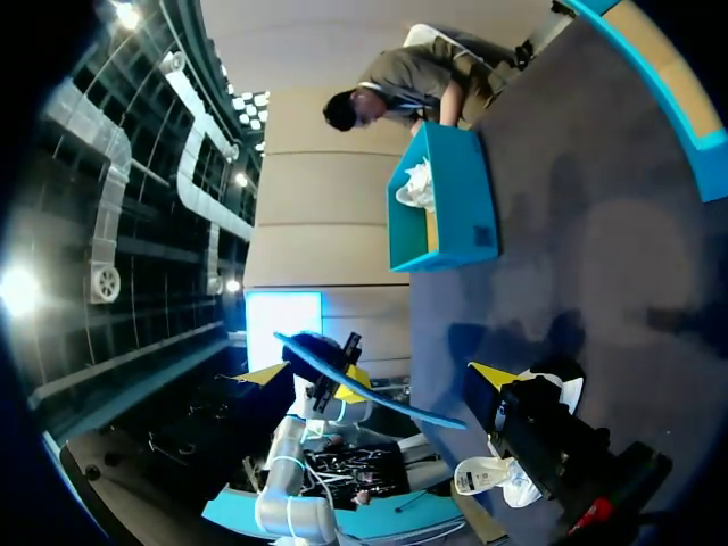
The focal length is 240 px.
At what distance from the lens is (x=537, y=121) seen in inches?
10.94

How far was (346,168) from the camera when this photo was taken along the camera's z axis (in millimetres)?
2260

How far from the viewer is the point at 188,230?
142.36 inches

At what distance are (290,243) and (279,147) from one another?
3.616ft

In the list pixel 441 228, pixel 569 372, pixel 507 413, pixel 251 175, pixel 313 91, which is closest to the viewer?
pixel 507 413

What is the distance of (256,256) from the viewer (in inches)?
77.06

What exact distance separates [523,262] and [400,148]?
2.423 m

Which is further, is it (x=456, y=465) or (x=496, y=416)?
(x=456, y=465)

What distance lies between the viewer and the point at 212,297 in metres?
4.569

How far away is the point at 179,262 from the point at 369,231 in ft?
13.088

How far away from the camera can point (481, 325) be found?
0.505 meters

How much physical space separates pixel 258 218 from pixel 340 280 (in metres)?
1.047

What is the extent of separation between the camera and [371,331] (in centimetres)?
206.9

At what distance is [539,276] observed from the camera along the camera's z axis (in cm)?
33.4

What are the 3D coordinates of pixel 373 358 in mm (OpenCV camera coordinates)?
(-62, 738, 2156)

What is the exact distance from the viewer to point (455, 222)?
420mm

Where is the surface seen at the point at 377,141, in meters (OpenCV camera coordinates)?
(-0.035, -1.488, 2.274)

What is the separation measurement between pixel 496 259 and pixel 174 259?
4957 millimetres

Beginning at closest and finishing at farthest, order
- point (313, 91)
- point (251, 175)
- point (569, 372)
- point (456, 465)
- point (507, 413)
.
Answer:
point (507, 413), point (569, 372), point (456, 465), point (313, 91), point (251, 175)

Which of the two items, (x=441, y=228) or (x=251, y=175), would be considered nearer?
(x=441, y=228)

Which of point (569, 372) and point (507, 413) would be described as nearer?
point (507, 413)

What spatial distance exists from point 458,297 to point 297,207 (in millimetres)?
2002

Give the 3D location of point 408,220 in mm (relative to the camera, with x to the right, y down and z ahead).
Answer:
(97, -202, 790)
